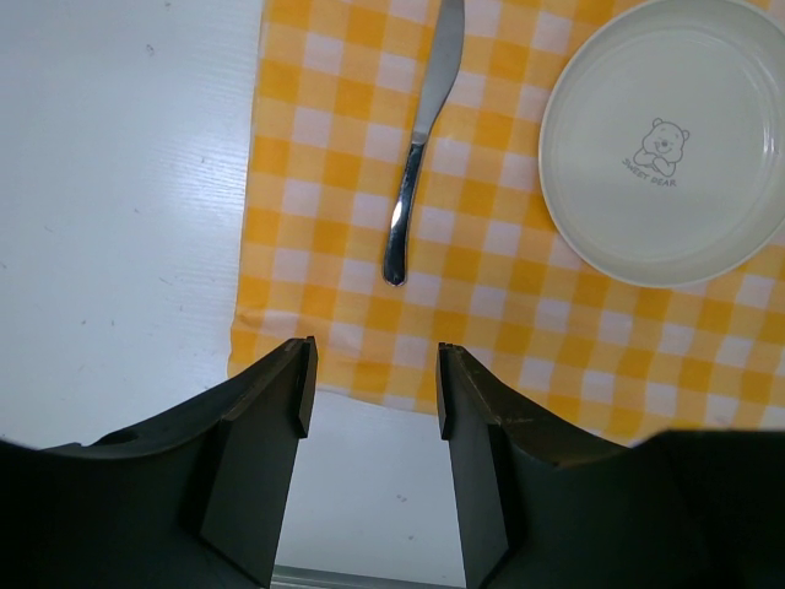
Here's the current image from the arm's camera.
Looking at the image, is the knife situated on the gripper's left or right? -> Right
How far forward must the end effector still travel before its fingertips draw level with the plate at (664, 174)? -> ~8.6 inches
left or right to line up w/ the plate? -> Right
